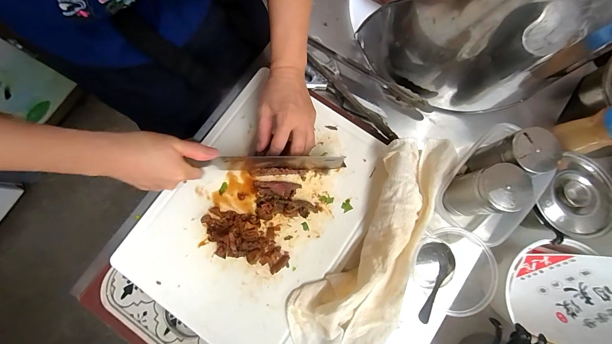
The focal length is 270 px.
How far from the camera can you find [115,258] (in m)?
0.422

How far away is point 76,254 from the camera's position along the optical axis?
4.106ft

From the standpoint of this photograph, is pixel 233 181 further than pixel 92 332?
No

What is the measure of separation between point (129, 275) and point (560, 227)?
667 mm

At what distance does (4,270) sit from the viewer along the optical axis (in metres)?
1.181

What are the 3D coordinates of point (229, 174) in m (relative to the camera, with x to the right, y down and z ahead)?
(-0.124, 0.004, 0.441)

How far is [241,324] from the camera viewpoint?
40.1 centimetres

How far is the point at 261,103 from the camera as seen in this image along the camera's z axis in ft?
1.260

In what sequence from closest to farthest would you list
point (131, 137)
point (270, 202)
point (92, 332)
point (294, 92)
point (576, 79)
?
point (131, 137), point (294, 92), point (270, 202), point (576, 79), point (92, 332)

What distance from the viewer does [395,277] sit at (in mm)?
396

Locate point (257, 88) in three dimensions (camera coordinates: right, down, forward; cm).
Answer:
(-8.2, -14.2, 46.5)

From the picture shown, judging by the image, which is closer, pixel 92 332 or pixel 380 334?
pixel 380 334

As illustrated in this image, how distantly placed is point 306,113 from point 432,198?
0.735 feet

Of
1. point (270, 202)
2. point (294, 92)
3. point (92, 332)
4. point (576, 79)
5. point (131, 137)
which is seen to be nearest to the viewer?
point (131, 137)

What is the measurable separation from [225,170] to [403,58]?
36.6 centimetres

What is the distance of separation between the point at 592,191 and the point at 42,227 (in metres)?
1.872

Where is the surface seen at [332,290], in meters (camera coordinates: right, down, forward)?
(0.038, 0.172, 0.398)

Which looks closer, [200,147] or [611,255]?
[200,147]

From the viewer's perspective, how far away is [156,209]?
1.427 ft

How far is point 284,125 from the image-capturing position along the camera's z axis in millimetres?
376

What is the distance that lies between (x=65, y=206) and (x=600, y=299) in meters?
1.810

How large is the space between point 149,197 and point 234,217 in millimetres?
153

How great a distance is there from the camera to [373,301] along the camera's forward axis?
406 mm
